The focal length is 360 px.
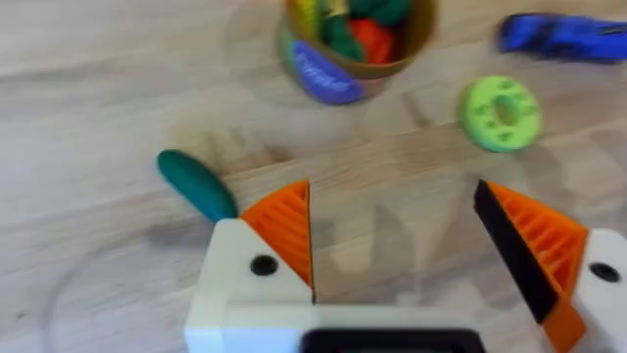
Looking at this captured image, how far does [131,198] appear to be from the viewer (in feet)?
1.055

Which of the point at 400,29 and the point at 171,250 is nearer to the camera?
the point at 171,250

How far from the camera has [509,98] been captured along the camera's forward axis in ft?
1.352

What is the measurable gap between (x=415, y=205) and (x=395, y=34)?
0.175 m

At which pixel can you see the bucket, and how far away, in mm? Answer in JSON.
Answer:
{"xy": [355, 44], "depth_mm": 314}

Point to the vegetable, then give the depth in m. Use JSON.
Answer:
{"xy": [196, 183], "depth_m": 0.310}

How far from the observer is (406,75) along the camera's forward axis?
0.413 metres

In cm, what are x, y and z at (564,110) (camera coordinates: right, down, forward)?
(32.0, -8.8, 44.8)

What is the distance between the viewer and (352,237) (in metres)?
0.355

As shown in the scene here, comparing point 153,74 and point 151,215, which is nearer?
point 151,215

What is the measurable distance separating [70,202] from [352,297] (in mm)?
269

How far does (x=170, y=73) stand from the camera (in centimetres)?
35.6

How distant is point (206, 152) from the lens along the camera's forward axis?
34.5 centimetres

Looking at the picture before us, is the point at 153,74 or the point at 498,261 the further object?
the point at 498,261

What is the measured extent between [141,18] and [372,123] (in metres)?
0.262

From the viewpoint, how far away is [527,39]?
1.397 ft

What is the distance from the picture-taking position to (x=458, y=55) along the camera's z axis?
435mm

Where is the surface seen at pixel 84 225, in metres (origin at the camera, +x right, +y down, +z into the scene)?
(-0.196, 0.039, 0.310)

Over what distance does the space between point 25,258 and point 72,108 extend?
13.6 centimetres
